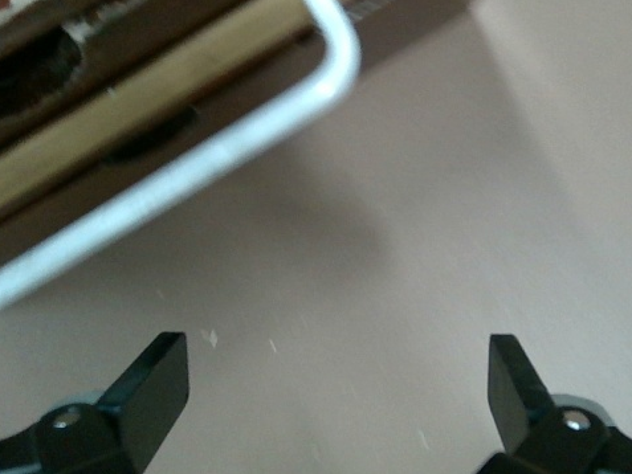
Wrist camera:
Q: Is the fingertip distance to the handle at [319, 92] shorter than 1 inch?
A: No
